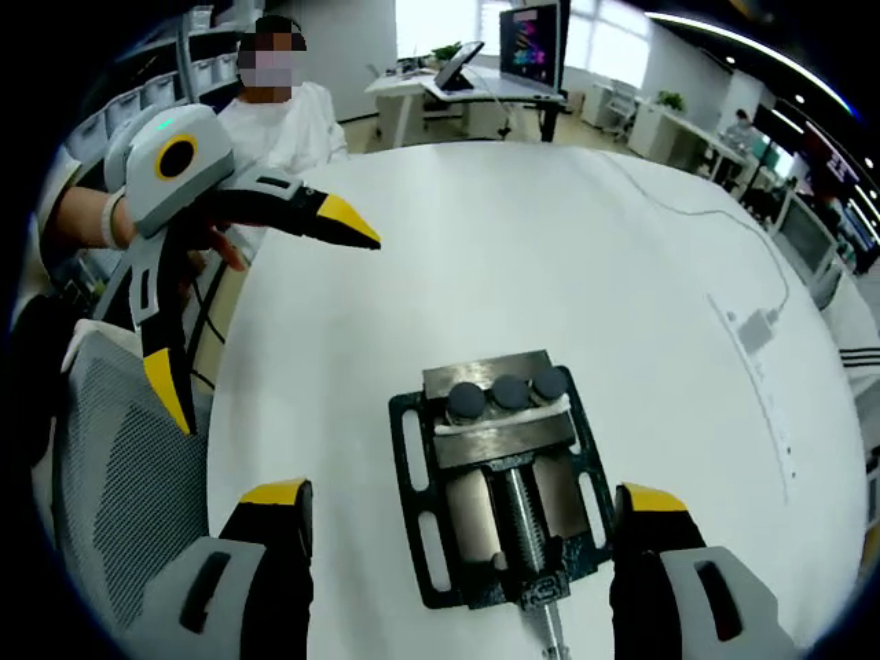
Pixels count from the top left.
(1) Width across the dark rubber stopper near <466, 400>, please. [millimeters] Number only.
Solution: 19
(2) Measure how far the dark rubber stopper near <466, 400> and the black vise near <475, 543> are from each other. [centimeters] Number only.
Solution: 8
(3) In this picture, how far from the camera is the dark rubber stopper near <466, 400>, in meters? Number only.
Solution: 0.14
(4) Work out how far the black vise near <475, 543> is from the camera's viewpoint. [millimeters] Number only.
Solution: 134
